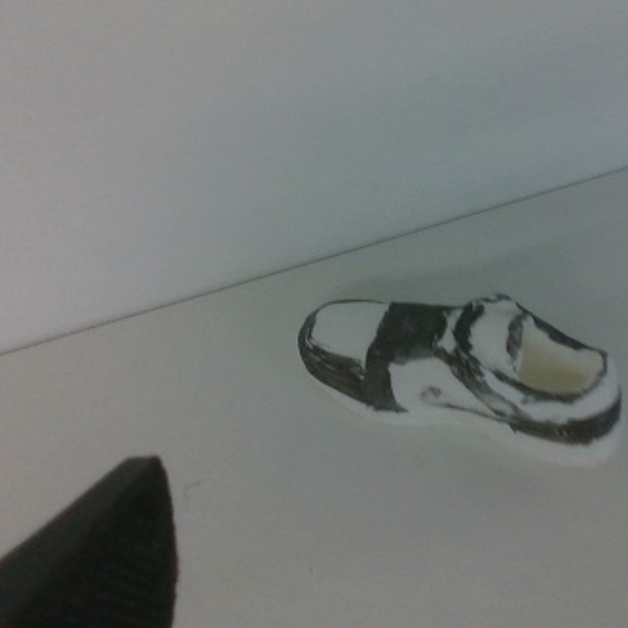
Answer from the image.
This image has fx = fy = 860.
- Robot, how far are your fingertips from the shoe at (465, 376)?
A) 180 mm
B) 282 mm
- B
